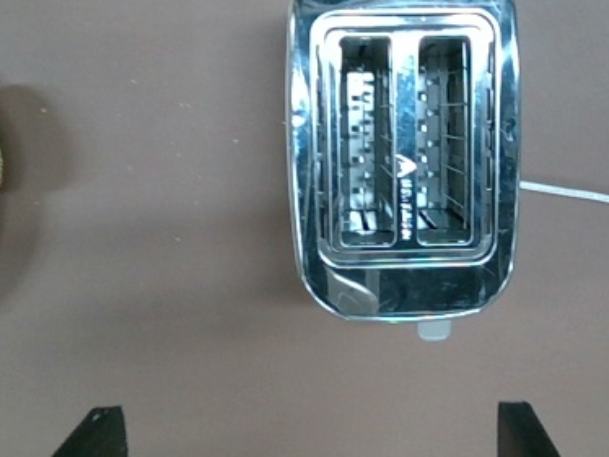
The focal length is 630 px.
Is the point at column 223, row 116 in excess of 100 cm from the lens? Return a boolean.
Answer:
false
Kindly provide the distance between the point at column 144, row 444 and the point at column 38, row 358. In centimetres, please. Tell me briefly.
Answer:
~13.5 cm
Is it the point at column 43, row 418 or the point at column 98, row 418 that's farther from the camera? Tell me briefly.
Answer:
It would be the point at column 43, row 418.
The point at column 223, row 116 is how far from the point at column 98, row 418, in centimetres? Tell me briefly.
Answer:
Close to 47.2 cm.
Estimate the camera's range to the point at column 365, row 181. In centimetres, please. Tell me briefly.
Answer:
It's about 49.4 cm away.
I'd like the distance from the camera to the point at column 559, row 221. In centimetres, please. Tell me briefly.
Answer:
It's roughly 59.3 cm from the lens.
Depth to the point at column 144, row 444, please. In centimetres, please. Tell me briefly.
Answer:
The camera is 65.7 cm from the point at column 144, row 444.
